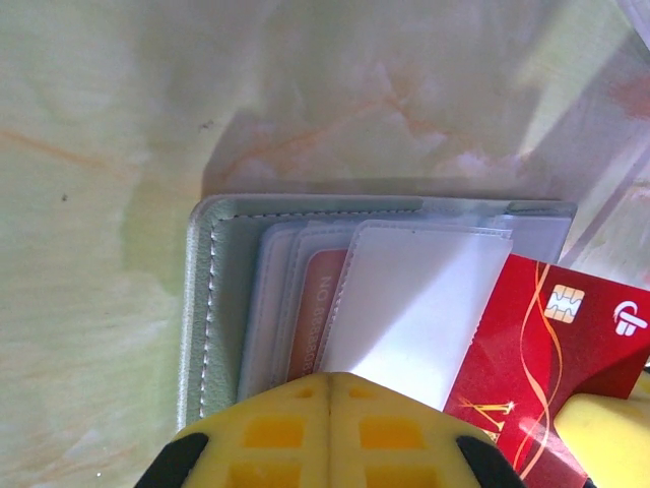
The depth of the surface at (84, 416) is 6.8cm.
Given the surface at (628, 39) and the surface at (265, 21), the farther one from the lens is the surface at (628, 39).
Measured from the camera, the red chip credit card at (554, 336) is 12.4cm away.
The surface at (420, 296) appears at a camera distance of 10.7cm.
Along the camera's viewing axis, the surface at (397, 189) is 9.6cm out.
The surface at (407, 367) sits 11.6cm from the camera.
